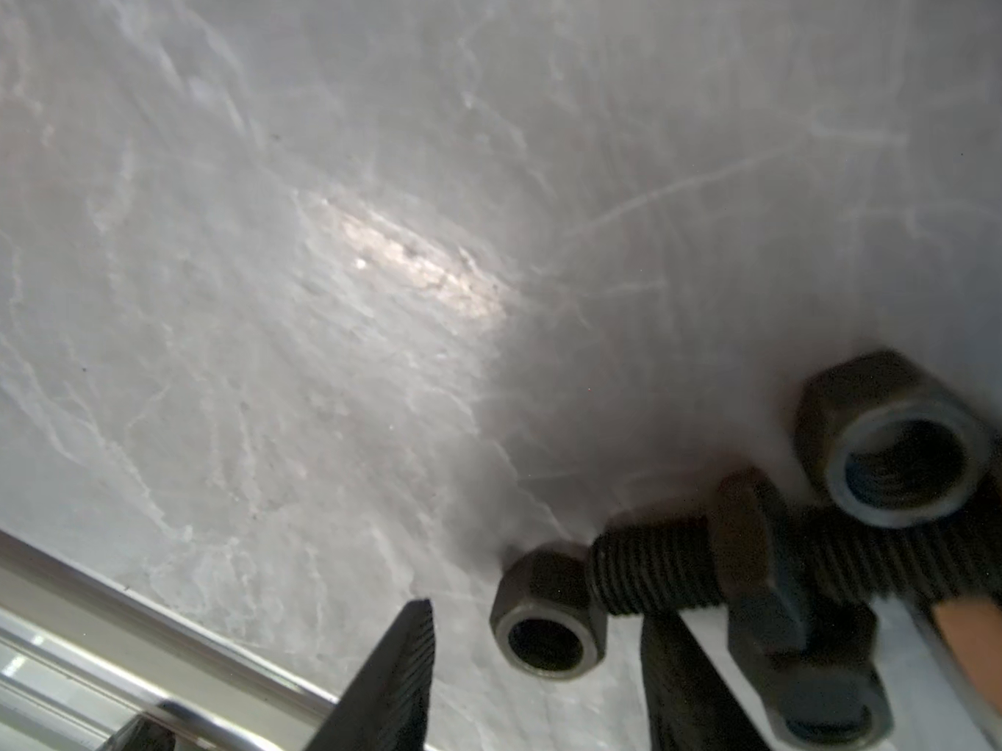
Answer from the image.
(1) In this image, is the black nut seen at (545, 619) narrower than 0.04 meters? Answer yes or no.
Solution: Yes
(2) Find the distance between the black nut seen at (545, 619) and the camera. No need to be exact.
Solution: 10 centimeters
